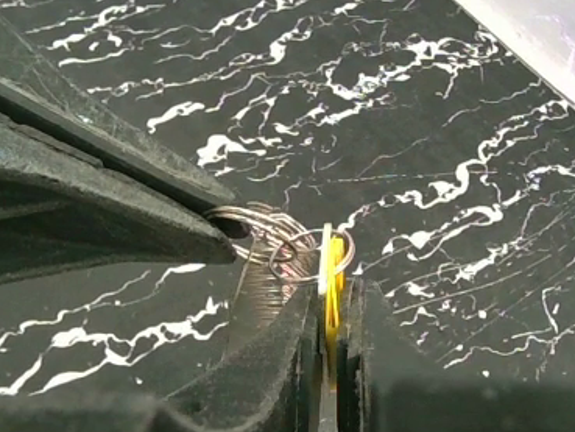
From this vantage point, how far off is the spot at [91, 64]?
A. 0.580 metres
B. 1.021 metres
A

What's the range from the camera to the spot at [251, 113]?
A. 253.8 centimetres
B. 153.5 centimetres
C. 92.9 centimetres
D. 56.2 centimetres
D

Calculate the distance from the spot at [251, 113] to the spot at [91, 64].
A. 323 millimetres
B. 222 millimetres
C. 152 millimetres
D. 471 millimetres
C

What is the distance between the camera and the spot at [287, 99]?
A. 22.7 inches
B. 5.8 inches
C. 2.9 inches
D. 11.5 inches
A

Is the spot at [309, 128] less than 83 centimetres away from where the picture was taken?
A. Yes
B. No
A

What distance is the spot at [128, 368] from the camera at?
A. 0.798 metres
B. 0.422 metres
B

